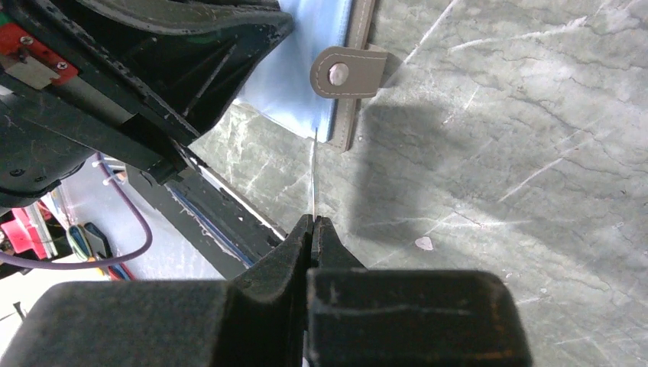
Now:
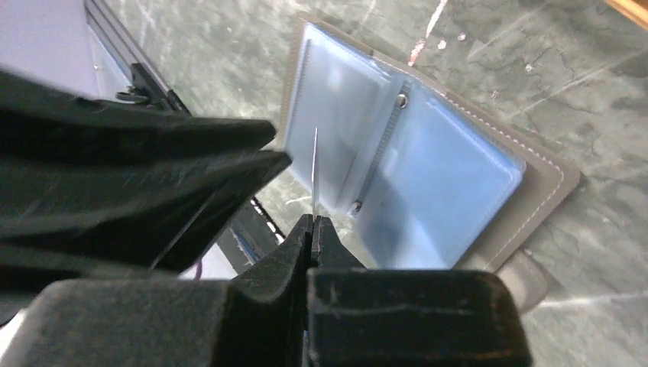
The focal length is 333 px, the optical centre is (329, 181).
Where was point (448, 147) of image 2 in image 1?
out of view
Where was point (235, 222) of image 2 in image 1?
[167, 175]
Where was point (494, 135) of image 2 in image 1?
out of view
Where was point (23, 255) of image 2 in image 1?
out of view
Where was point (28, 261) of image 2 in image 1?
out of view
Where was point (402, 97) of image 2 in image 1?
out of view
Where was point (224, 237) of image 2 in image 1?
[161, 197]
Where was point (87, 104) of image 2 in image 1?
moved
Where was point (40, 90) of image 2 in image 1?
out of view
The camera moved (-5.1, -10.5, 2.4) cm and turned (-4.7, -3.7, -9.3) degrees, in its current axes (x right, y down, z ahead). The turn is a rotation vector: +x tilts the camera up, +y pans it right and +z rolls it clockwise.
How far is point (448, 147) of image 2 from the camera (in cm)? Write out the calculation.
Match in image 1: out of view, so can't triangulate
Depth ≈ 13.8 cm
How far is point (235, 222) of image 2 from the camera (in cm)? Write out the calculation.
Match in image 1: (167, 175)
Lens distortion: small
Without the rotation = (167, 175) rotated by (4.7, 3.7, 9.3) degrees = (197, 124)
Parallax in y = 124 - 222 = -98 px
Pixels from centre = 124 - 181 = -57 px
Depth = (focal length · move down - pixels from centre · move ahead) / parallax = (333 · (-10.5) - (-57) · 2.4) / (-98) = (-3496.5 - (-136.8)) / (-98) = -3359.7 / (-98) = 34.3 cm
